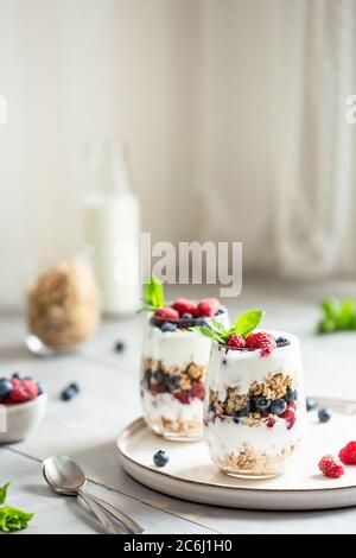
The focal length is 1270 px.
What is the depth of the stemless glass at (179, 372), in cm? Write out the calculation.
Edges: (178, 328), (168, 439)
Physical size ≈ 8.3 cm
Apparent size = √((178 − 168)² + (439 − 328)²) = 111 px
Depth = focal length × physical size ÷ apparent size = 1270 × 8.3 ÷ 111 = 95.0 cm
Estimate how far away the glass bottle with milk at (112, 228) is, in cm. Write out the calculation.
Edges: (110, 140), (113, 315)
Physical size ≈ 20.9 cm
Apparent size = √((113 − 110)² + (315 − 140)²) = 175 px
Depth = focal length × physical size ÷ apparent size = 1270 × 20.9 ÷ 175 = 151.7 cm
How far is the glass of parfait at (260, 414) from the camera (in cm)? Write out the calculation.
Edges: (267, 331), (266, 478)
Physical size ≈ 9.9 cm
Apparent size = √((267 − 266)² + (478 − 331)²) = 147 px
Depth = focal length × physical size ÷ apparent size = 1270 × 9.9 ÷ 147 = 85.5 cm
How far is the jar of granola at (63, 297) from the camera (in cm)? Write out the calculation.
Edges: (65, 260), (65, 351)
Physical size ≈ 9.7 cm
Apparent size = 351 − 260 = 91 px
Depth = focal length × physical size ÷ apparent size = 1270 × 9.7 ÷ 91 = 135.4 cm
